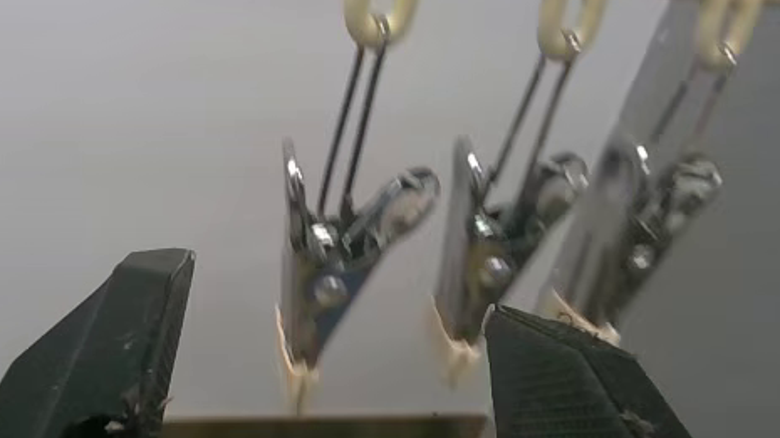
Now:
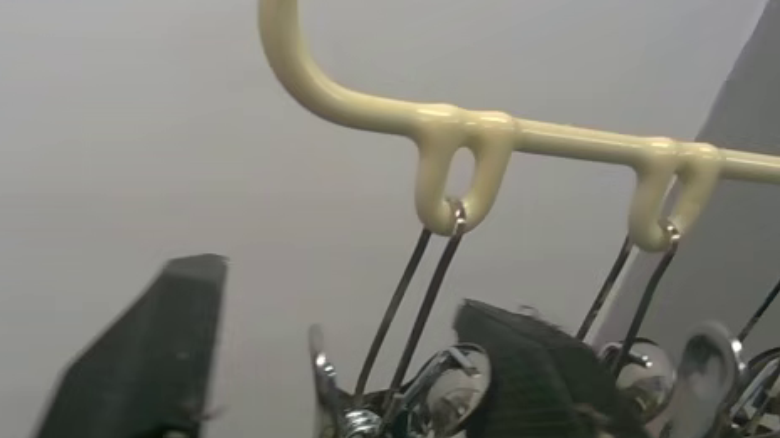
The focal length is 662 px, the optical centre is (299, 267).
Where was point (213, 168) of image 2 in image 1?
[176, 100]
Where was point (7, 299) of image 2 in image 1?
out of view
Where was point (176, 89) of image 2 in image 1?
[131, 23]
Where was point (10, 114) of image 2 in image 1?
out of view
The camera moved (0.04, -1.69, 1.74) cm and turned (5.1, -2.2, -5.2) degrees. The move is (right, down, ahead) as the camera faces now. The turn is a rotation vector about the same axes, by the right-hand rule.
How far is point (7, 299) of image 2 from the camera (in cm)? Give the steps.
Same point in image 1: out of view, so can't triangulate
Estimated depth ~ 68.0 cm
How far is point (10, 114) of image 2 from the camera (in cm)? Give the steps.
Same point in image 1: out of view, so can't triangulate
Estimated depth ~ 59.6 cm
